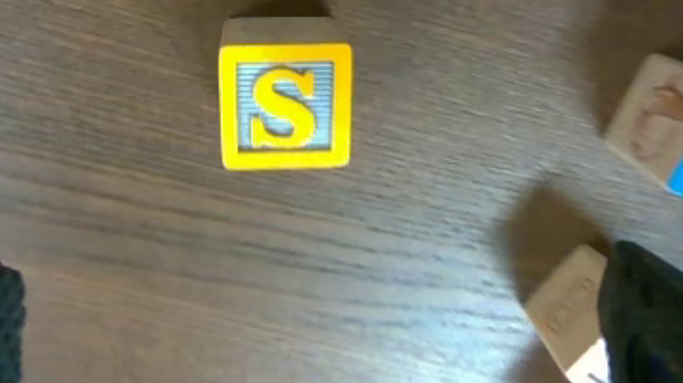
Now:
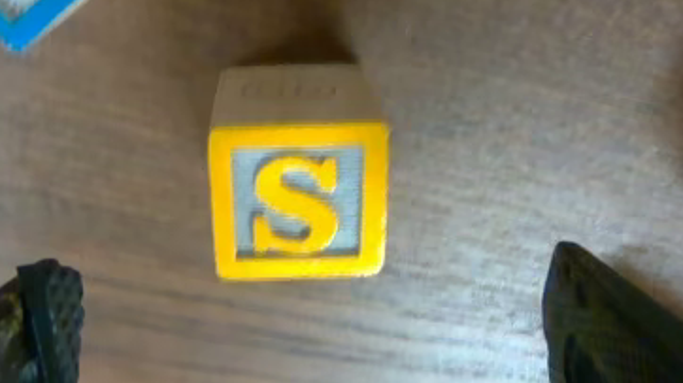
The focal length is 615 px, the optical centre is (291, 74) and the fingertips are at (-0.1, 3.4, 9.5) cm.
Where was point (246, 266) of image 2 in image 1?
[245, 158]
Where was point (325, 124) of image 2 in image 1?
[306, 44]
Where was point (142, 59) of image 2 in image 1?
[164, 10]
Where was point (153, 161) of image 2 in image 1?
[168, 94]
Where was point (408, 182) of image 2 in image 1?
[370, 114]
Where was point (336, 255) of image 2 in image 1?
[314, 150]
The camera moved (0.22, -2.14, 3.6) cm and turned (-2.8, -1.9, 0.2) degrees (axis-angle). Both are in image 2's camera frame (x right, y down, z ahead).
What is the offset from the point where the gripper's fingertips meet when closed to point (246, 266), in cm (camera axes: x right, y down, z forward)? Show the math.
Match in image 1: (245, 158)
Lens distortion: small
With the camera's turn undone = (245, 158) rotated by (2.8, 1.9, -0.2) degrees = (266, 128)
Parallax in y = 128 − 266 = -138 px
Pixels from centre = 128 − 74 = 54 px
Depth = (focal length × move down − pixels from centre × move ahead) ÷ parallax = (615 × (-2.14) − 54 × 3.6) ÷ (-138) = (-1316.1 − 194.4) ÷ (-138) = -1510.5 ÷ (-138) = 10.9 cm
Right of the camera = (x − centre x) × depth ÷ focal length = (246 − 291) × 10.9 ÷ 615 = -0.8 cm
Down from the camera = (y − centre y) × depth ÷ focal length = (266 − 74) × 10.9 ÷ 615 = 3.4 cm
Offset = (right, down, depth) − fingertips = (-0.8, 3.4, 10.9) − (-0.1, 3.4, 9.5) = (-0.7, 0.0, 1.4) cm
Is that point where the fingertips would close? maybe
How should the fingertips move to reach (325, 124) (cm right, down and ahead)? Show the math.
Match in image 1: (306, 44)
Lens distortion: small
With the camera's turn undone = (306, 44) rotated by (2.8, 1.9, -0.2) degrees = (326, 14)
Parallax in y = 14 − 124 = -110 px
Pixels from centre = 14 − 74 = -60 px
Depth = (focal length × move down − pixels from centre × move ahead) ÷ parallax = (615 × (-2.14) − (-60) × 3.6) ÷ (-110) = (-1316.1 − (-216)) ÷ (-110) = -1100.1 ÷ (-110) = 10.0 cm
Right of the camera = (x − centre x) × depth ÷ focal length = (325 − 291) × 10.0 ÷ 615 = 0.6 cm
Down from the camera = (y − centre y) × depth ÷ focal length = (124 − 74) × 10.0 ÷ 615 = 0.8 cm
Offset = (right, down, depth) − fingertips = (0.6, 0.8, 10.0) − (-0.1, 3.4, 9.5) = (0.7, -2.6, 0.5) cm
Is that point where the fingertips would close? no
